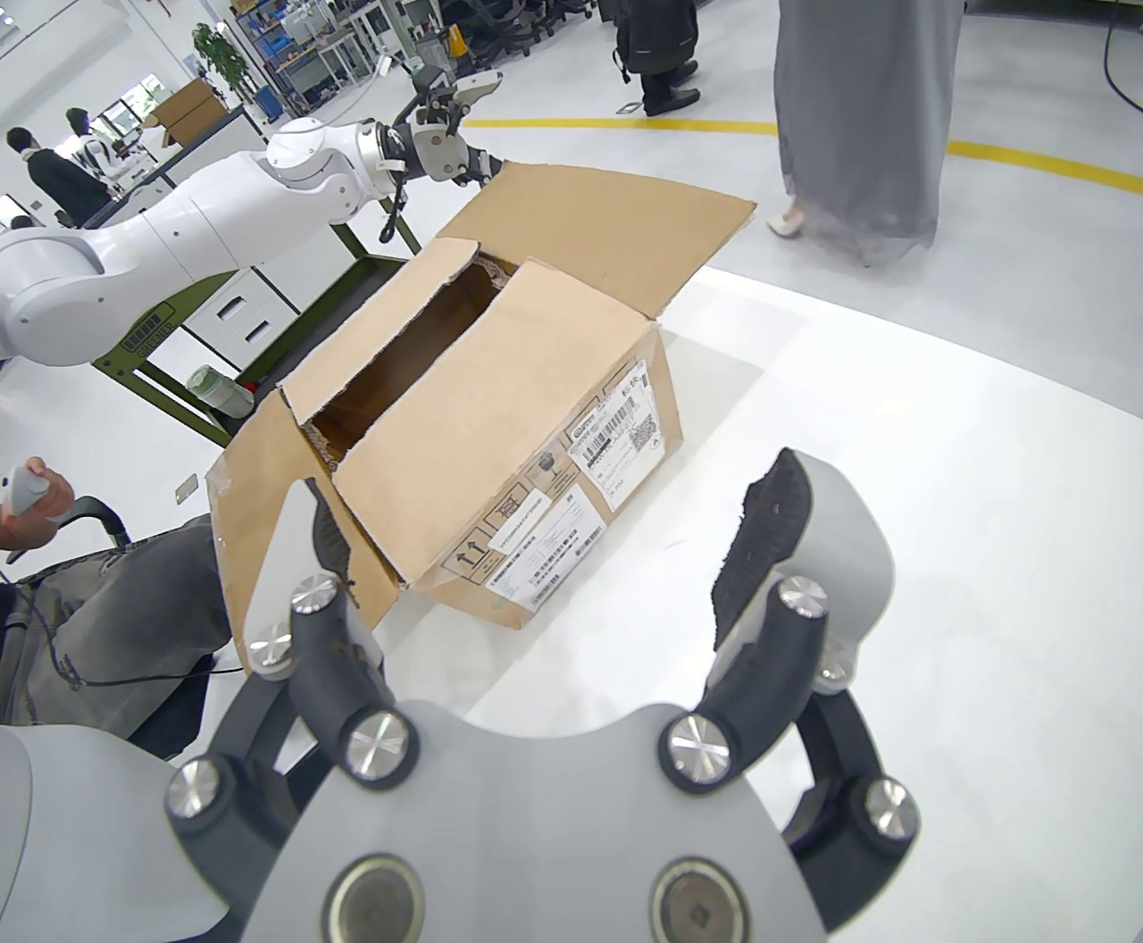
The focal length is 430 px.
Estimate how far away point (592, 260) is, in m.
0.33
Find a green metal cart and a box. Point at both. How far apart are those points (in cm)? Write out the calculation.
Green metal cart: pixel (153, 331), depth ≈ 71.1 cm
Box: pixel (502, 401), depth ≈ 28.8 cm
Gap across the image ≈ 68.5 cm
Depth gap = 71.1 - 28.8 = 42.3 cm
Straight-line distance = sqrt(gap across the image^2 + depth gap^2) = sqrt(68.5^2 + 42.3^2) = 80.5 cm
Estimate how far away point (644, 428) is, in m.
0.34
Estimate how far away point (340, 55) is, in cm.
456.3
